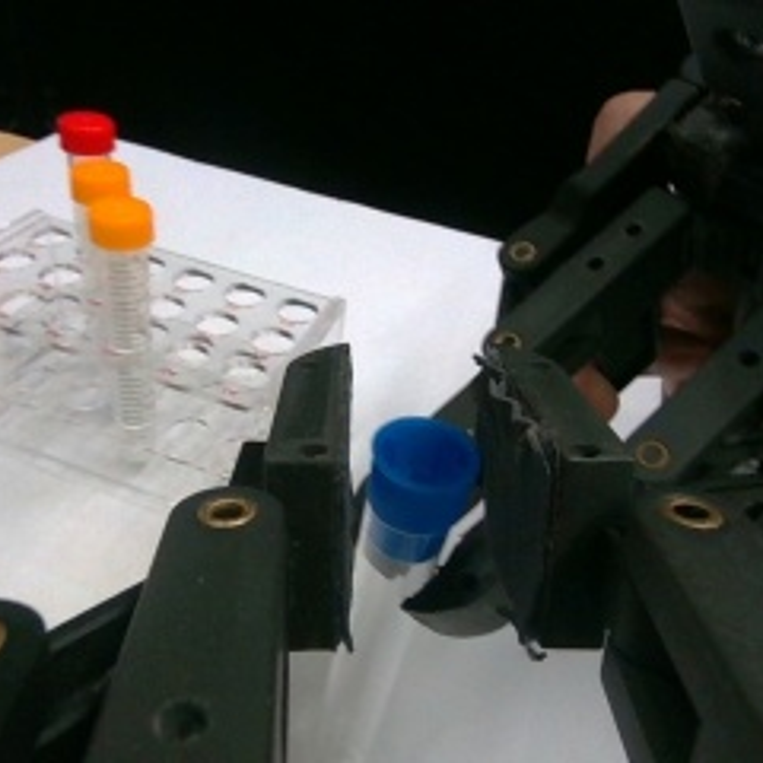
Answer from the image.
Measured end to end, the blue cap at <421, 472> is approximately 1.0 inches.
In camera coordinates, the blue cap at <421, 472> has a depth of 4.3 inches.
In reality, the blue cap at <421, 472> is 0.7 inches wide.
